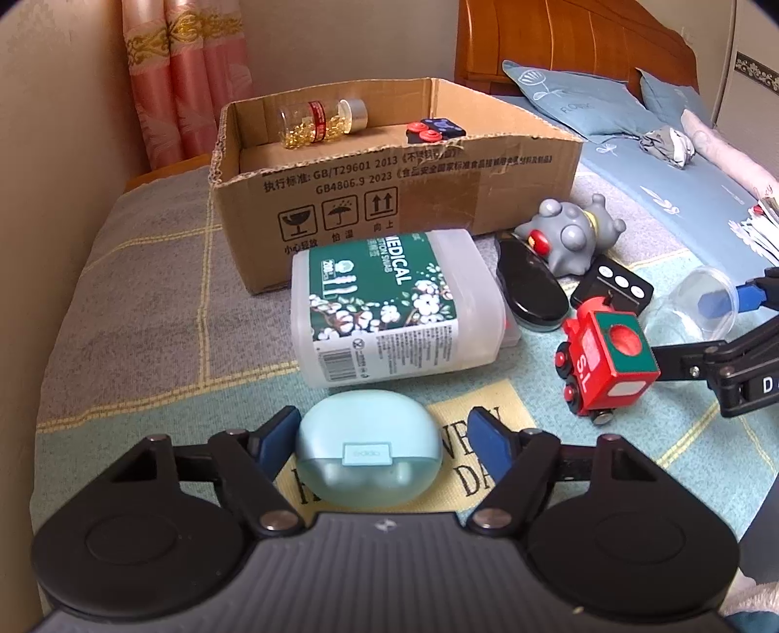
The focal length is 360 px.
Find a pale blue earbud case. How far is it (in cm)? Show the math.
Location: (369, 456)
Opposite edges: (295, 454), (441, 444)
Size in pixels = √((441 − 295)² + (454 − 444)²) = 146 px
True size ≈ 5.4 cm
Distance = focal length × true size / size in pixels = 360 × 5.4 / 146 = 13.3 cm
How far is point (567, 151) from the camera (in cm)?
21.3
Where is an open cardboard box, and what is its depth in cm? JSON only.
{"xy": [390, 205], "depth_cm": 19.9}
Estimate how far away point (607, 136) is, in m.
0.832
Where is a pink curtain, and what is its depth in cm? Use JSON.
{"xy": [185, 73], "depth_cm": 36.7}
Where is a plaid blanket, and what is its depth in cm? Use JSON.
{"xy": [146, 273], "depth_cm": 22.3}
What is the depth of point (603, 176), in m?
0.644
